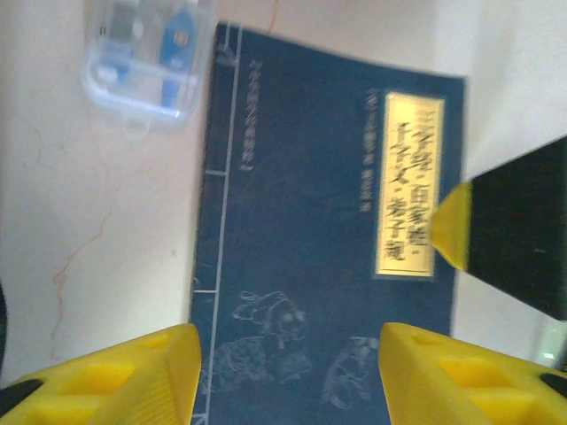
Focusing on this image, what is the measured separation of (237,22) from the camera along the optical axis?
162 millimetres

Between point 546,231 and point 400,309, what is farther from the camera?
point 400,309

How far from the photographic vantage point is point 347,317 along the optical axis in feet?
0.557

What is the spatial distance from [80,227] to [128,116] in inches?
1.90

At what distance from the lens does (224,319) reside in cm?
15.1

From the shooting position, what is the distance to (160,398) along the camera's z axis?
0.068m

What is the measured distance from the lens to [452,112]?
20.0 centimetres

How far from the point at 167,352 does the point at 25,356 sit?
0.087 metres

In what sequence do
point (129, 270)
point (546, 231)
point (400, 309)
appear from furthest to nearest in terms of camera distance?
point (400, 309) → point (129, 270) → point (546, 231)

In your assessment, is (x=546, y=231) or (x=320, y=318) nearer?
(x=546, y=231)

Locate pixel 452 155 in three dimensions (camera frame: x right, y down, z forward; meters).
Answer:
(0.096, -0.032, 0.197)

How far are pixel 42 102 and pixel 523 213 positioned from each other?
178 millimetres

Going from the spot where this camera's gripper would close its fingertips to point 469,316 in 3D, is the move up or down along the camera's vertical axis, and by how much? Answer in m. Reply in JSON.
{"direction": "down", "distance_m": 0.030}

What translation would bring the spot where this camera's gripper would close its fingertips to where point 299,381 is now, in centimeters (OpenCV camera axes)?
(0.6, 4.4, 6.8)

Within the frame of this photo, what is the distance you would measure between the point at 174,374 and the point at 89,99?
0.114 metres

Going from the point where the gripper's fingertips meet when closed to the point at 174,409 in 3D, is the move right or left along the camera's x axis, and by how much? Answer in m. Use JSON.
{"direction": "left", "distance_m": 0.025}

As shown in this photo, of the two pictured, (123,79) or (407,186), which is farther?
(407,186)

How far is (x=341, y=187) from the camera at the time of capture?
0.173 meters

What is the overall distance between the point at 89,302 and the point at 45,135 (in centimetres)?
6.5

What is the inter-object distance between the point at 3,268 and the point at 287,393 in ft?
0.409

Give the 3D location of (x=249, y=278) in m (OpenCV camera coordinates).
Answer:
(-0.016, 0.030, 0.156)

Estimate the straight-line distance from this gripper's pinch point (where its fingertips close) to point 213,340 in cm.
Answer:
6.7

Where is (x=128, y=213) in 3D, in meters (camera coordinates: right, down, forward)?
(-0.063, 0.001, 0.140)

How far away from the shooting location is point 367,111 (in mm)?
181

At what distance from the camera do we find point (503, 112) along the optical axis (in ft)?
0.752

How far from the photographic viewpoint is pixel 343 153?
0.174 m

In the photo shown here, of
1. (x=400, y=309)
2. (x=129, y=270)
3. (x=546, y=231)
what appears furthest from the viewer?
(x=400, y=309)
